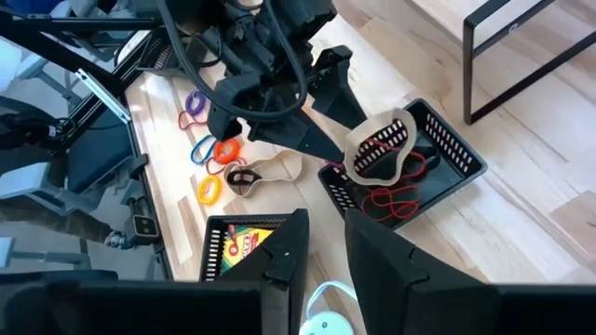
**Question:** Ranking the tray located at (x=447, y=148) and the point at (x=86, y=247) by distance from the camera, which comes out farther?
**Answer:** the point at (x=86, y=247)

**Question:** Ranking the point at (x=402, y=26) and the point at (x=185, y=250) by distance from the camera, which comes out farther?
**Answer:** the point at (x=185, y=250)

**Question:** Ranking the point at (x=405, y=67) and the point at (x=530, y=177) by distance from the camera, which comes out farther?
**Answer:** the point at (x=405, y=67)

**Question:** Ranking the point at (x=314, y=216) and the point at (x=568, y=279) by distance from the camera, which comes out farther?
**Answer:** the point at (x=314, y=216)

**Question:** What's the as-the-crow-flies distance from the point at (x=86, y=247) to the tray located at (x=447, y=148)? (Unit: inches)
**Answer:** around 93.0 inches

